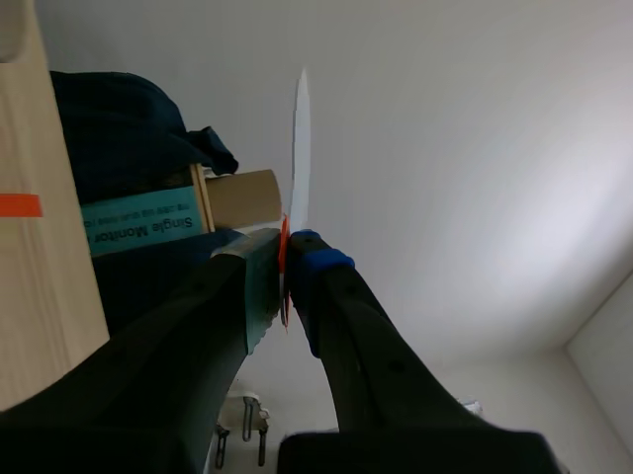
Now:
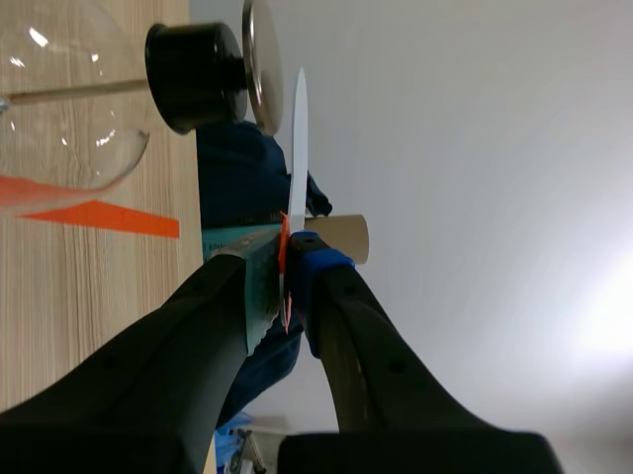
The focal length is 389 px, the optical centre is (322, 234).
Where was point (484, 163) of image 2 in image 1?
[403, 105]
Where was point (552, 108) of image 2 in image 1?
[464, 43]
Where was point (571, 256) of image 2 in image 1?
[493, 192]
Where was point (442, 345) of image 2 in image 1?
[382, 290]
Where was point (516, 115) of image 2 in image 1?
[430, 52]
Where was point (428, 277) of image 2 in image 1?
[361, 227]
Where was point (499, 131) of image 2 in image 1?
[415, 71]
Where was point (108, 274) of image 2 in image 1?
out of view
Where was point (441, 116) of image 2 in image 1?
[355, 57]
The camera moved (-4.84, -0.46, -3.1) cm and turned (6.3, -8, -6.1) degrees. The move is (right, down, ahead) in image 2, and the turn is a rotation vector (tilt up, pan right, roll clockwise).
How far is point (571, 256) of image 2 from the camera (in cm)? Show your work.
In image 1: (493, 192)
Lens distortion: small
Corrected for the turn = (493, 192) rotated by (-6.3, 8, 6.1) degrees = (563, 256)
Disparity in x = 563 - 571 = -8 px, too small to triangulate
Estimated depth ≈ 117.1 cm
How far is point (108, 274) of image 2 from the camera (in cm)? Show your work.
In image 1: out of view, so can't triangulate
Estimated depth ≈ 27.9 cm
